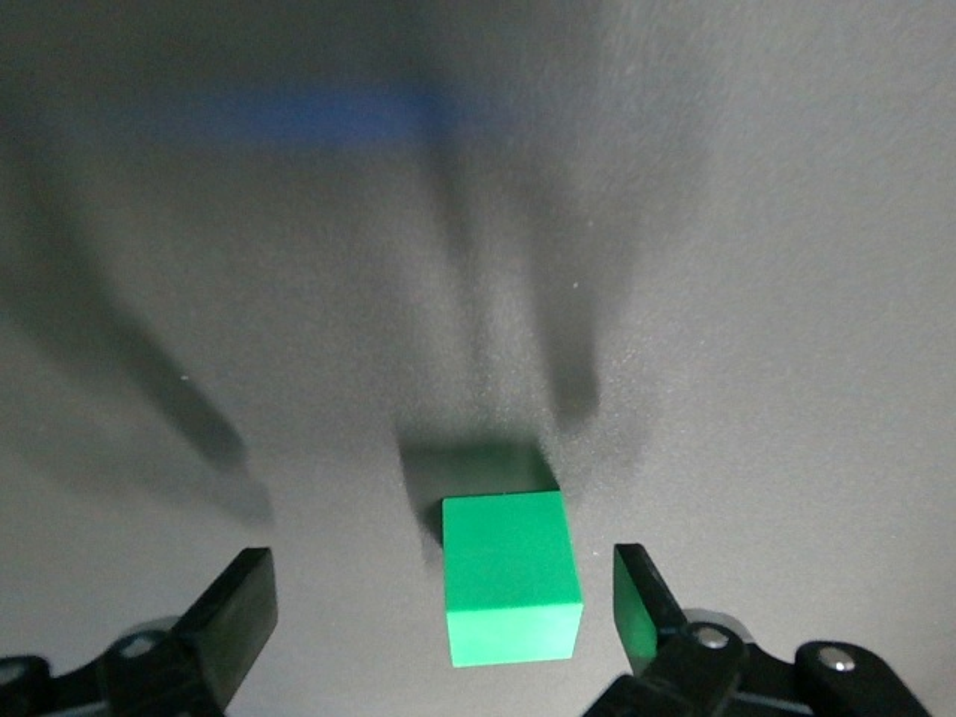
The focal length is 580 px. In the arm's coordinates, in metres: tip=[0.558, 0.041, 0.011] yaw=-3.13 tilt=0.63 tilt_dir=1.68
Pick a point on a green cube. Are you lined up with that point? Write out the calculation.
Green cube: pixel (513, 589)
Going straight down, the gripper lands at: (446, 583)
Offset right in the image ≈ 0.018 m
Offset up in the image ≈ 0.013 m
Image right, in the arm's axes = (cos(yaw), sin(yaw)) = (cos(-3.13), sin(-3.13)) = (-1.000, -0.012)
Image up, in the arm's axes = (-sin(yaw), cos(yaw)) = (0.012, -1.000)
Move = offset right × image right + offset up × image up = 0.018 × (-1.000, -0.012) + 0.013 × (0.012, -1.000) = (-0.018, -0.013) m
Goal = tip + move = (0.558, 0.041) + (-0.018, -0.013) = (0.540, 0.028) m
Length of the move = √((-0.018)² + (-0.013)²) = 0.022 m
Lined up (within 0.02 m)? 0.022 ≥ 0.02, so no
